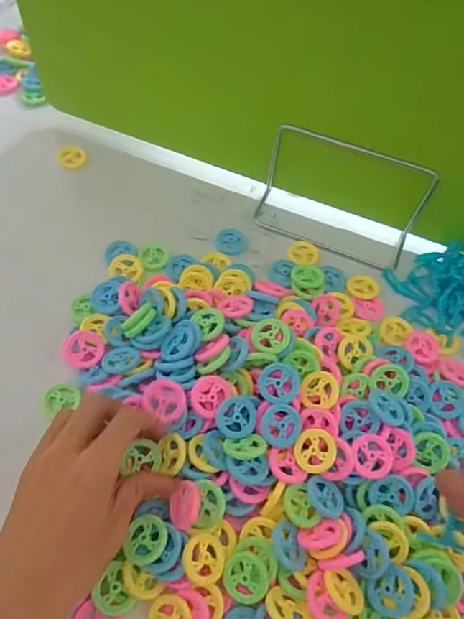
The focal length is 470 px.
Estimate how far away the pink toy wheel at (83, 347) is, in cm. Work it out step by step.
Edges: (61, 350), (104, 350)
Actual size ~ 3.4 cm
Size in the image = 104 - 61 = 43 px
Depth = focal length * actual size / size in the image = 470 * 3.4 / 43 = 37.2 cm
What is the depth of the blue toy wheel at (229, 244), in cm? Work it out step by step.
Edges: (215, 242), (247, 242)
Actual size ~ 3.1 cm
Size in the image = 247 - 215 = 32 px
Depth = focal length * actual size / size in the image = 470 * 3.1 / 32 = 45.5 cm
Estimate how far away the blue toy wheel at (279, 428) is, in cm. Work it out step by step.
Edges: (279, 403), (279, 448)
Actual size ~ 3.2 cm
Size in the image = 448 - 403 = 45 px
Depth = focal length * actual size / size in the image = 470 * 3.2 / 45 = 33.4 cm
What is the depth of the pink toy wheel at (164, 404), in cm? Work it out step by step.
Edges: (166, 379), (166, 424)
Actual size ~ 3.2 cm
Size in the image = 424 - 379 = 45 px
Depth = focal length * actual size / size in the image = 470 * 3.2 / 45 = 33.4 cm
